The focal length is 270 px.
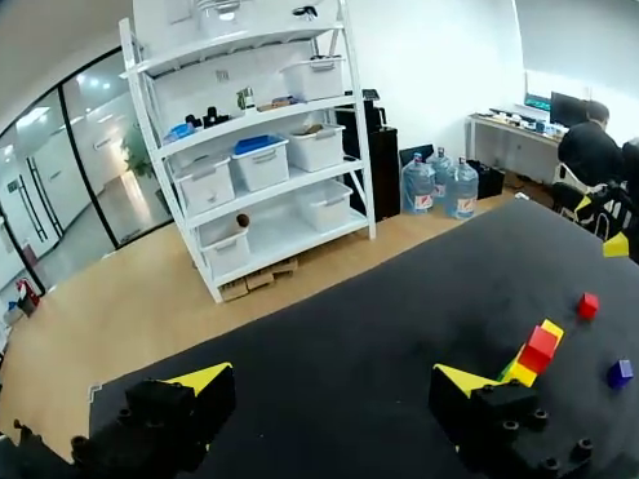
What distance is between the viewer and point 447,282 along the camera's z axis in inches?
16.76

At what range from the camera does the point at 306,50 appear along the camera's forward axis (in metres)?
1.538

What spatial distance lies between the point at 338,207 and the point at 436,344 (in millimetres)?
1443

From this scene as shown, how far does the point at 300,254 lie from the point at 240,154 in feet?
2.727

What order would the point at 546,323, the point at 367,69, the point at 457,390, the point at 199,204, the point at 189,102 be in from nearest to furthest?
the point at 457,390, the point at 546,323, the point at 199,204, the point at 189,102, the point at 367,69

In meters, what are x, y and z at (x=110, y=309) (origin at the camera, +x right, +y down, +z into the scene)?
(-1.772, 0.522, 1.731)

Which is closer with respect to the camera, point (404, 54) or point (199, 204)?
point (199, 204)

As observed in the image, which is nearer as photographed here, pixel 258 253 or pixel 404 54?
pixel 258 253

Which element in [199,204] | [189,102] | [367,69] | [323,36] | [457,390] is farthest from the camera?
[367,69]

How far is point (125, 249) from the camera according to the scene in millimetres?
2606

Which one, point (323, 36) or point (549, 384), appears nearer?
point (549, 384)

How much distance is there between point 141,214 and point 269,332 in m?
3.056

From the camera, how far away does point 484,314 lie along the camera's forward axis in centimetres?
35.2

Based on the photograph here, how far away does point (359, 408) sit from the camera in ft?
0.898

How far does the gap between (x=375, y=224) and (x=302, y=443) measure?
1.704 m

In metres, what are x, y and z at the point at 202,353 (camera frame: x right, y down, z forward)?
(-0.191, 0.177, 0.379)

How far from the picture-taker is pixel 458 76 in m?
1.980

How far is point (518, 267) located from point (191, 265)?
2.156 meters

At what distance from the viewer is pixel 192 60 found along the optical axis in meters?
1.228

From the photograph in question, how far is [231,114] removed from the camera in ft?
5.181

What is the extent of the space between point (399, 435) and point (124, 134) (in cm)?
319.7

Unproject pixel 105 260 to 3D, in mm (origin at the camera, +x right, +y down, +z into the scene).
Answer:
(-2585, 162, 2519)

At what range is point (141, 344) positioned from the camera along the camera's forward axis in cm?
139.1
